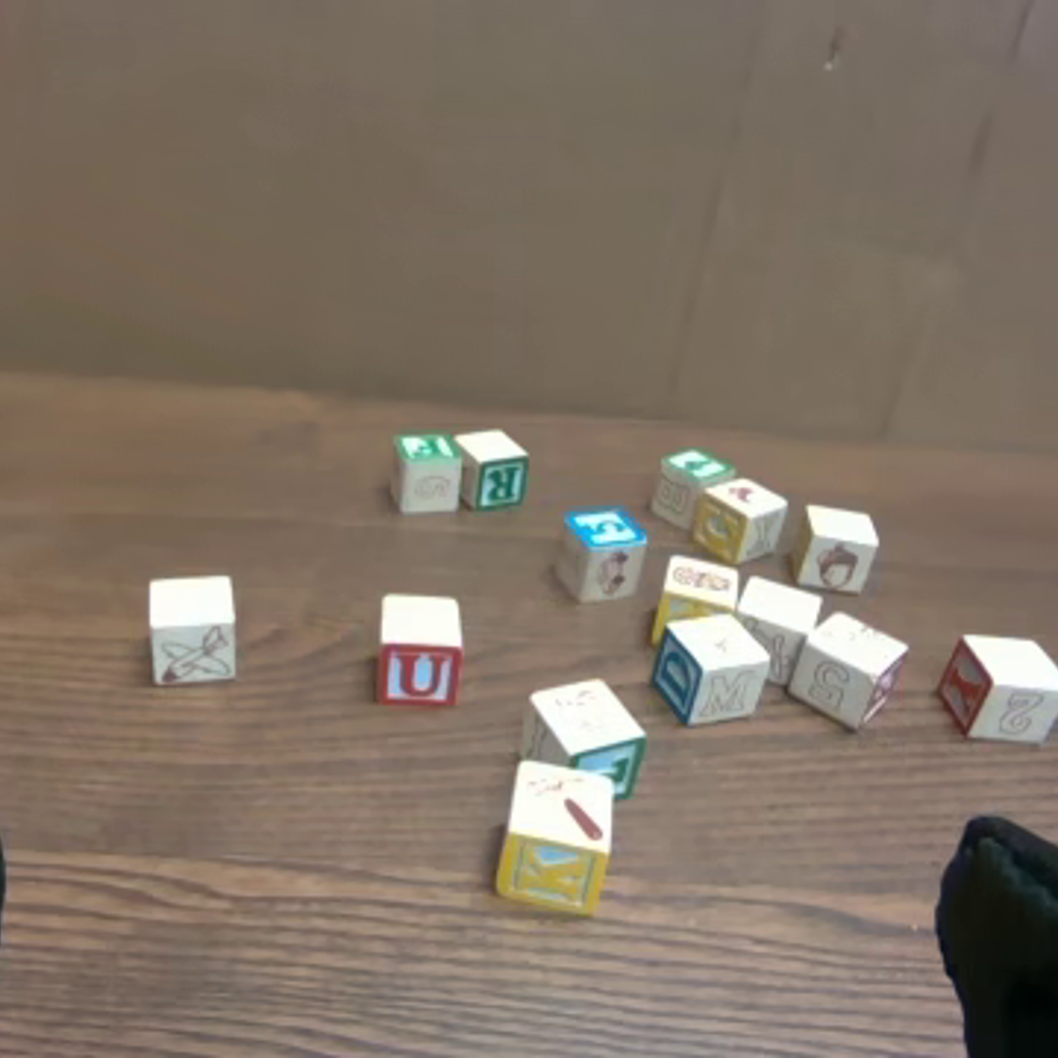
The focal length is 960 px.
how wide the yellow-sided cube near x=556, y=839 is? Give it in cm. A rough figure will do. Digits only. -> 3
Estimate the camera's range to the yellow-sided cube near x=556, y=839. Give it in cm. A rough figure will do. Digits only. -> 27
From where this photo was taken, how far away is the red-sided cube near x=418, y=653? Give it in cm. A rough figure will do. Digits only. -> 35
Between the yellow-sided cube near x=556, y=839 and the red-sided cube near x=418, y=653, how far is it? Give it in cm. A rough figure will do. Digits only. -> 10
